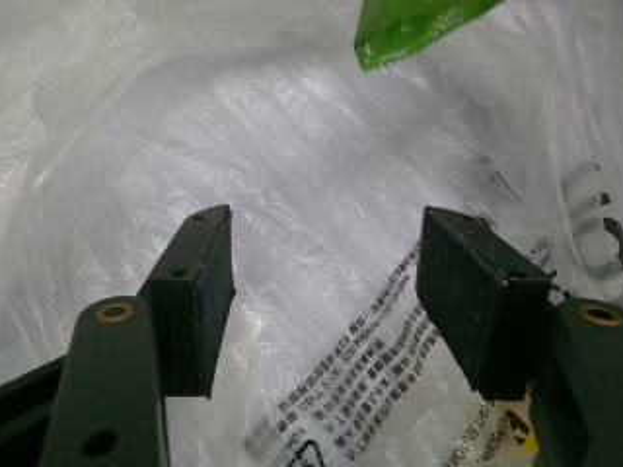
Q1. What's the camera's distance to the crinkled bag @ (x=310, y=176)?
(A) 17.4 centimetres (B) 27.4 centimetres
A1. (A) 17.4 centimetres

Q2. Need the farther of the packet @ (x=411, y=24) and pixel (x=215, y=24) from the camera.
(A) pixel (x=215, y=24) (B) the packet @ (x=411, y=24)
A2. (A) pixel (x=215, y=24)

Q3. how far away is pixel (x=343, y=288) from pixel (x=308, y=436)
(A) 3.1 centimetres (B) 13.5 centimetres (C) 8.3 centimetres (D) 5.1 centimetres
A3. (D) 5.1 centimetres

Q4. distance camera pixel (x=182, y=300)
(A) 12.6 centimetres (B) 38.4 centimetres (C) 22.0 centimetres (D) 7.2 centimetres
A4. (D) 7.2 centimetres

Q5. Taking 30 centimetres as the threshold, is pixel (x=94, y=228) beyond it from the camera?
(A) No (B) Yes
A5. (A) No

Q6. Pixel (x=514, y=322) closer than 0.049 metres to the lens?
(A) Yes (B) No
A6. (B) No

